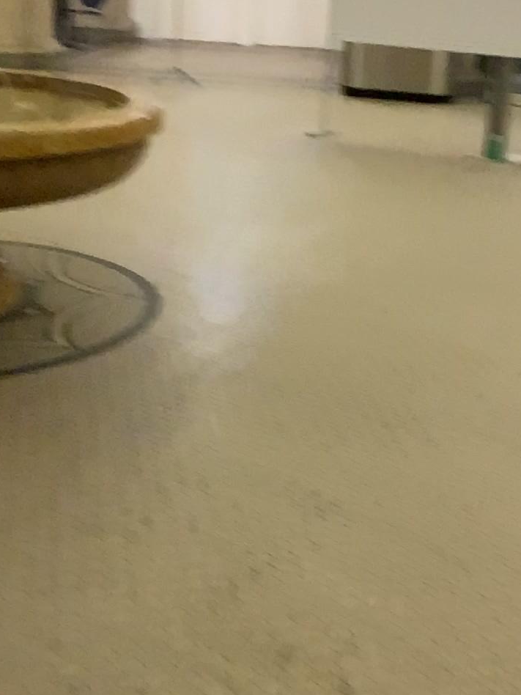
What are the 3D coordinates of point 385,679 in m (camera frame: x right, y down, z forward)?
(0.25, 0.65, 2.33)

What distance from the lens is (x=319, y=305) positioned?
4.69 meters

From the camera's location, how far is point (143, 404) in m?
3.67

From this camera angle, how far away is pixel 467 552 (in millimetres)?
2830

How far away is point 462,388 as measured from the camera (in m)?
3.92

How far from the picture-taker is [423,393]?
3.85m

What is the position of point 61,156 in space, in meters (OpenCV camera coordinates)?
(-0.65, -0.62, 3.79)

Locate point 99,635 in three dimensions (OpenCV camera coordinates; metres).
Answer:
(-0.33, 0.59, 2.43)

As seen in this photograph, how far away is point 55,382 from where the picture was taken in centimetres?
383

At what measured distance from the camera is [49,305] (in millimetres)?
4496

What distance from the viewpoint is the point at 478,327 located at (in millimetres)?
4543

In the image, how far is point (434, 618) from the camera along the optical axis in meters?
2.55
